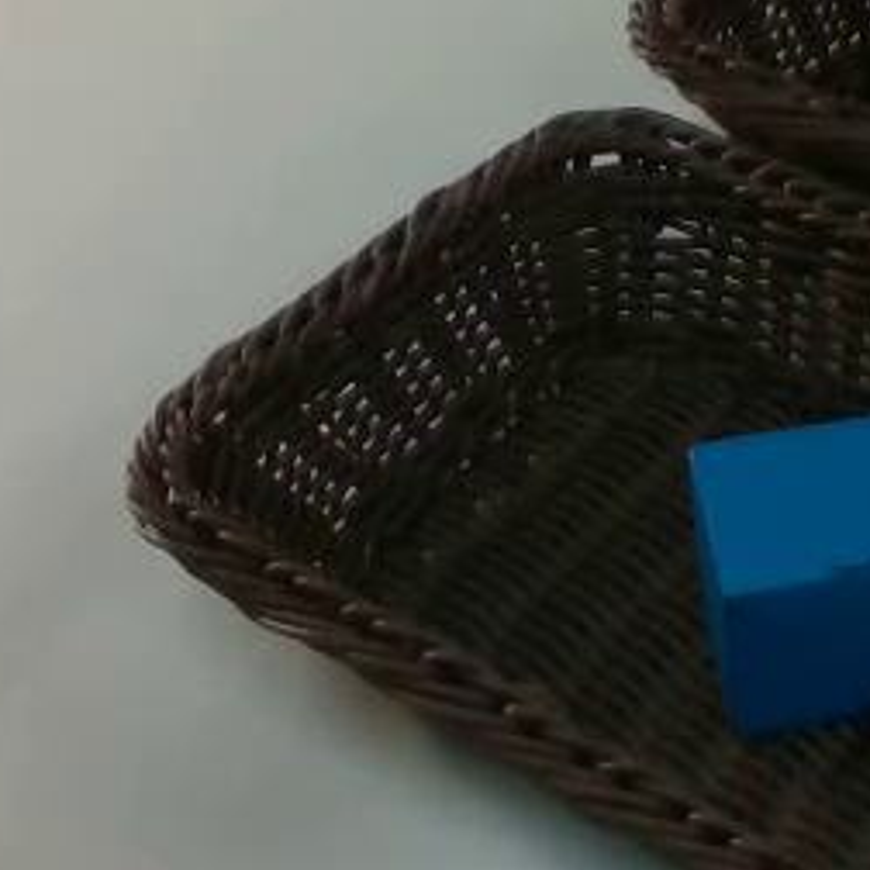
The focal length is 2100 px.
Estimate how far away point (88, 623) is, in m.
0.545
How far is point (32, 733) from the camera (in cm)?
52.1
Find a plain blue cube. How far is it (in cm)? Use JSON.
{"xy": [816, 529], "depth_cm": 46.4}
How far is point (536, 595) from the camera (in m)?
0.524
